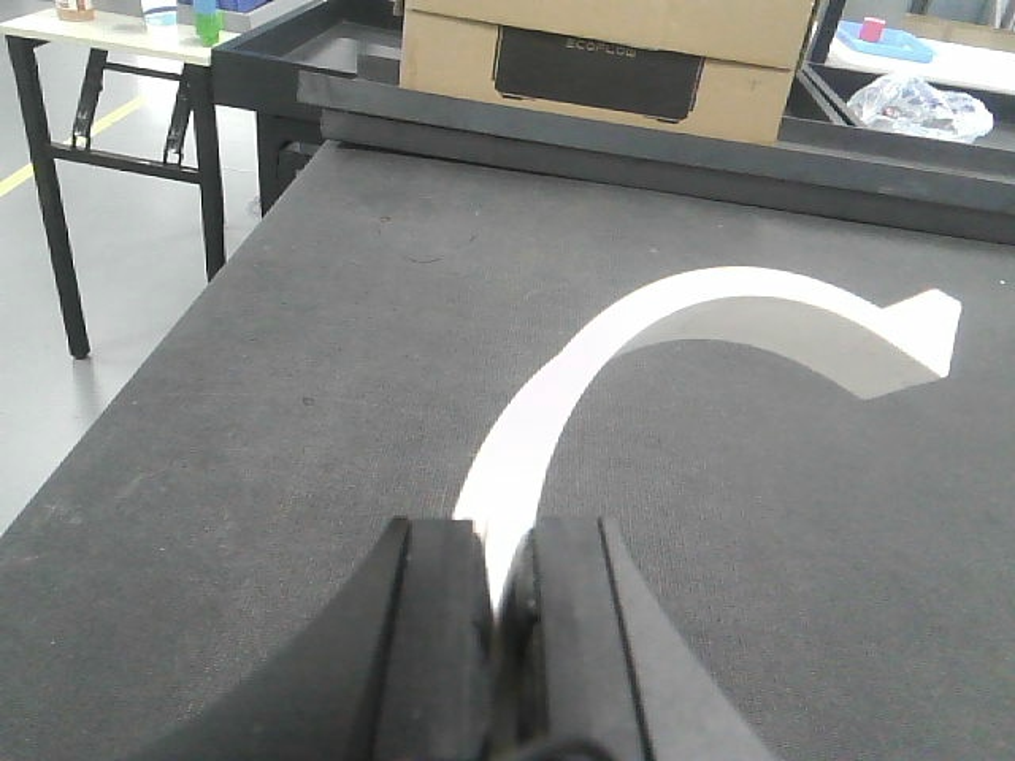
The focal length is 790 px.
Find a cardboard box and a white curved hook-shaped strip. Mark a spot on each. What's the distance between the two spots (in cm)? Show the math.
Cardboard box: pixel (703, 67), depth ≈ 92.8 cm
White curved hook-shaped strip: pixel (876, 349), depth ≈ 16.6 cm
Gap in the image plane ≈ 37.1 cm
Depth gap = 92.8 - 16.6 = 76.2 cm
Total distance = √(gap in the image plane² + depth gap²) = √(37.1² + 76.2²) = 84.8 cm
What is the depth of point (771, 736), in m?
0.39
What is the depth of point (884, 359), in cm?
16.6
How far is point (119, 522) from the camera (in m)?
0.46
